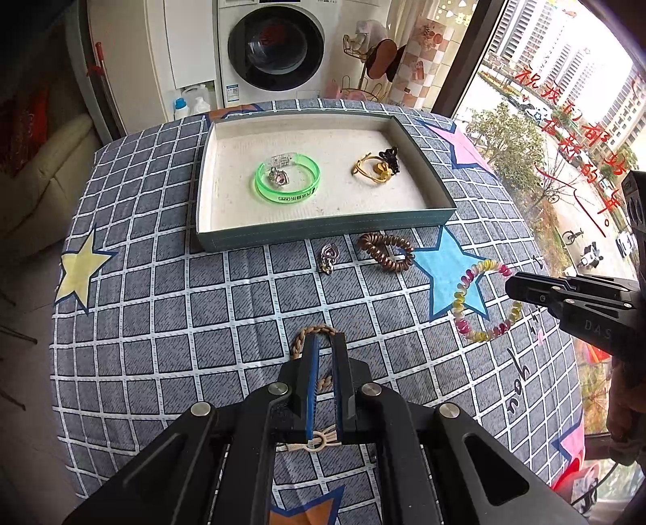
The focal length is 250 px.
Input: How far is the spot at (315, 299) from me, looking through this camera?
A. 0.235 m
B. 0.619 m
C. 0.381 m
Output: A. 0.235 m
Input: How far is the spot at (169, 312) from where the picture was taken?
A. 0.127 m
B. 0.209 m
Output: B. 0.209 m
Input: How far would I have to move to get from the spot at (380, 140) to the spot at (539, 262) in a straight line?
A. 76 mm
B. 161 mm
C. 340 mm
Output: C. 340 mm
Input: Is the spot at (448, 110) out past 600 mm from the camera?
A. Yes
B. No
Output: A. Yes
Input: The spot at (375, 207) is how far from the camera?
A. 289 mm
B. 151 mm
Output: A. 289 mm
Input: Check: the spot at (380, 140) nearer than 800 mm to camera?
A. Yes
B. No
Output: A. Yes
